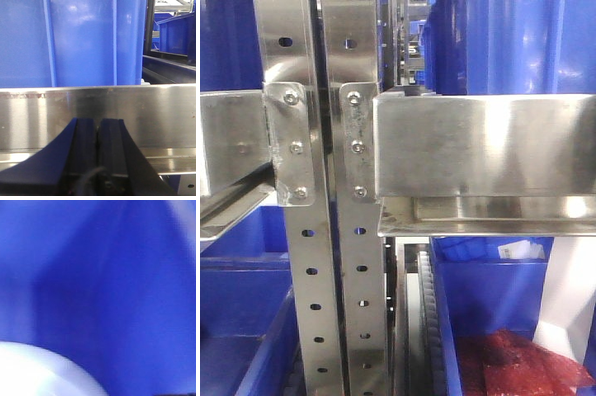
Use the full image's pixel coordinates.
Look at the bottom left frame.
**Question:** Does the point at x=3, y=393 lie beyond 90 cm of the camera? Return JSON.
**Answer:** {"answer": false}

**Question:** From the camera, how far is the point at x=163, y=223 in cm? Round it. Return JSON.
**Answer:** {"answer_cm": 34}

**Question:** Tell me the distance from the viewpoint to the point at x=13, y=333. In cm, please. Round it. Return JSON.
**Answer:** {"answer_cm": 42}

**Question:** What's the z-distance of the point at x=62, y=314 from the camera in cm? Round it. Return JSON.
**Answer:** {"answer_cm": 45}

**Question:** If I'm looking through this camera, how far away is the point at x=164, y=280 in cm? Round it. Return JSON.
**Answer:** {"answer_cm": 33}

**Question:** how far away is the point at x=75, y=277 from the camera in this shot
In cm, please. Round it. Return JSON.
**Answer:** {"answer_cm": 47}

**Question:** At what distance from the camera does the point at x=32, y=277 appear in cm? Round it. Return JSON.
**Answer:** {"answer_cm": 47}

